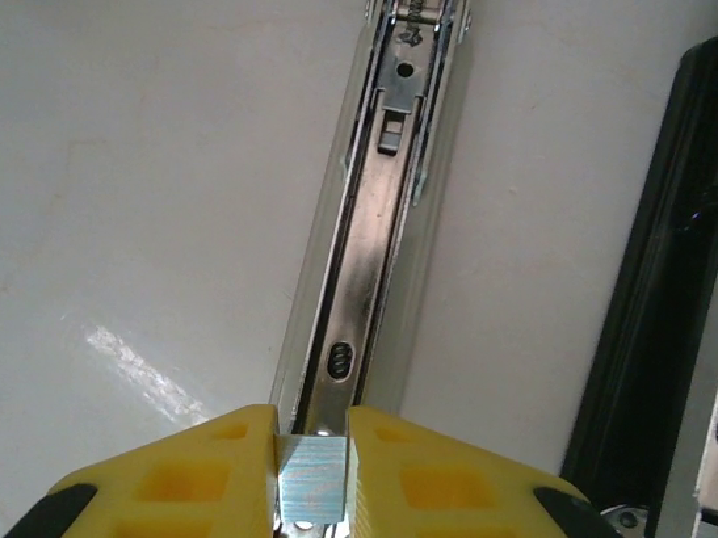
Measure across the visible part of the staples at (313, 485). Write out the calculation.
Real span ≈ 1.6 cm
Edge pixels: (313, 436), (313, 525)
Span in the image = 525 - 436 = 89 px
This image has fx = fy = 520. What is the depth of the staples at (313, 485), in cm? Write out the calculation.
Depth = focal length · real span / span in the image = 520 · 1.6 / 89 = 9.3 cm
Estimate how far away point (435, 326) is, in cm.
14.4
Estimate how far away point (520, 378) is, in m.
0.14
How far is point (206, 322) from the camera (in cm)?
15.6
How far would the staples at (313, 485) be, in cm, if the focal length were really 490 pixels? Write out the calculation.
Depth = focal length · real span / span in the image = 490 · 1.6 / 89 = 8.8 cm
